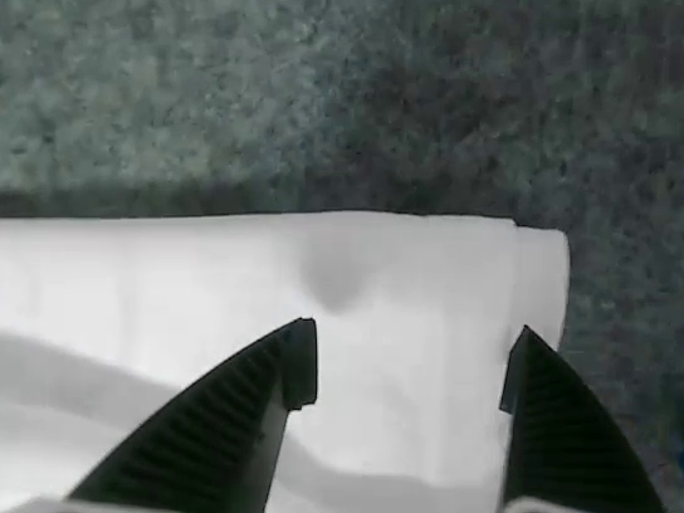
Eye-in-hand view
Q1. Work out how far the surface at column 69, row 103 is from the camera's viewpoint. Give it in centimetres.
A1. 13.7 centimetres

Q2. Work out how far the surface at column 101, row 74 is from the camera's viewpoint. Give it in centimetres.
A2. 13.4 centimetres

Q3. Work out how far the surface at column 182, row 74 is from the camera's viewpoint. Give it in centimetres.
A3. 13.3 centimetres

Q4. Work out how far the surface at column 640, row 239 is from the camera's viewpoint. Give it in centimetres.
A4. 14.1 centimetres

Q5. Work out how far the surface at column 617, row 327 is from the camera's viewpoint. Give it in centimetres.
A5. 15.0 centimetres

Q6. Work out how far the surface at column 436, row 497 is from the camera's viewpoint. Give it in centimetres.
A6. 17.5 centimetres

